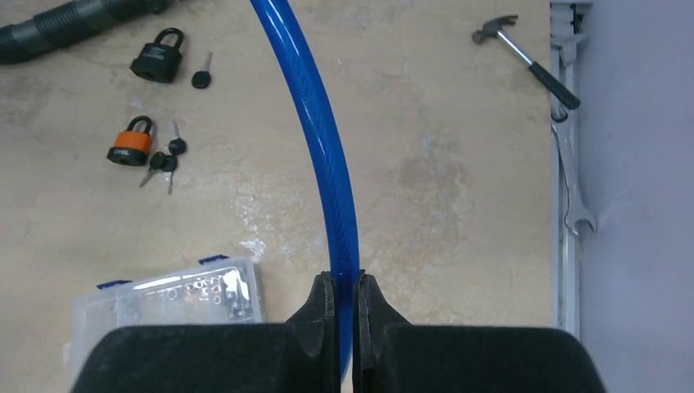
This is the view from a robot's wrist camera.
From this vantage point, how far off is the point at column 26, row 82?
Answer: 53.3 cm
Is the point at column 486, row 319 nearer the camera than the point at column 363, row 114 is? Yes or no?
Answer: yes
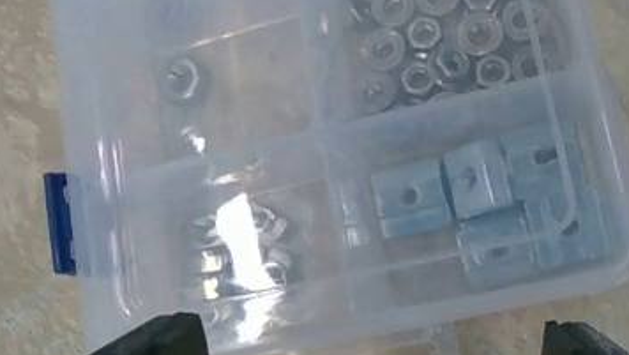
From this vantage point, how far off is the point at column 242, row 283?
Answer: 22.9 cm
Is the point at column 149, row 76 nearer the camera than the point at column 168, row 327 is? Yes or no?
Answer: no
